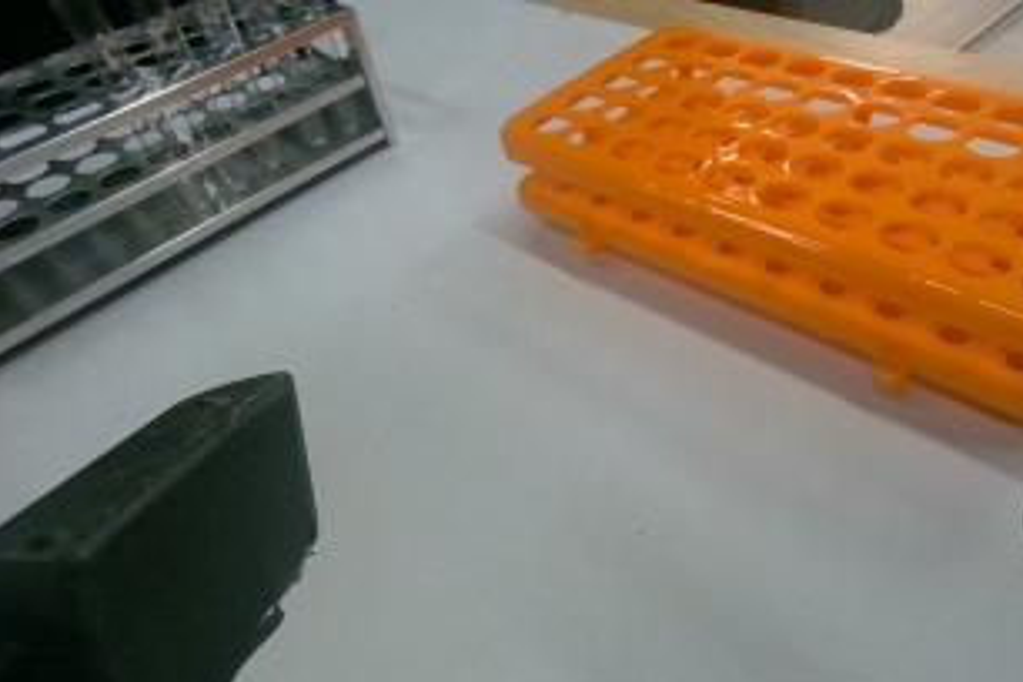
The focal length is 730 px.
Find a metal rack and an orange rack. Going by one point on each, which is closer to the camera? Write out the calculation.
Metal rack: at (55, 212), depth ≈ 30.9 cm
Orange rack: at (944, 222), depth ≈ 23.0 cm
Comparison: 23.0 < 30.9
Closer: orange rack
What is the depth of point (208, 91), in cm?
34.1
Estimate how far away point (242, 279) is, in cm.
33.6
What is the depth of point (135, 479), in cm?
6.3
